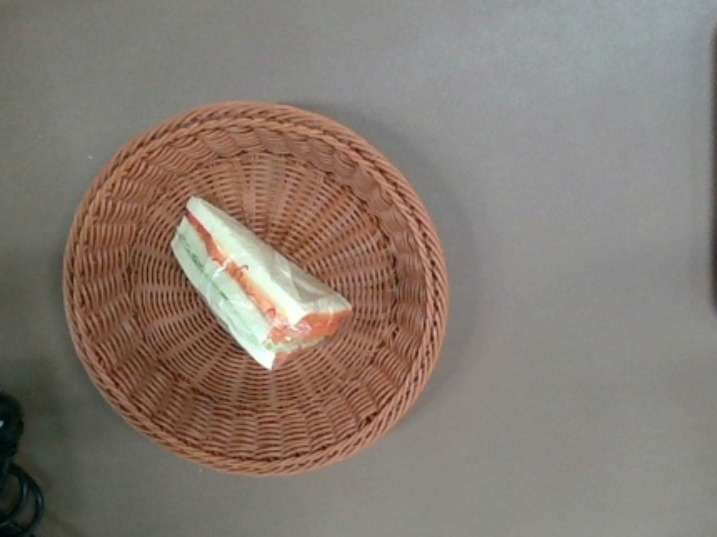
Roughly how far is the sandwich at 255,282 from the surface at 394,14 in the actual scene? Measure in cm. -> ~23.2 centimeters
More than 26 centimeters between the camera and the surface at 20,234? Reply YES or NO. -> YES
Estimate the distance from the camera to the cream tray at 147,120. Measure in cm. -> cream tray not found
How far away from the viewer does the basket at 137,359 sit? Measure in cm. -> ~53.1 centimeters
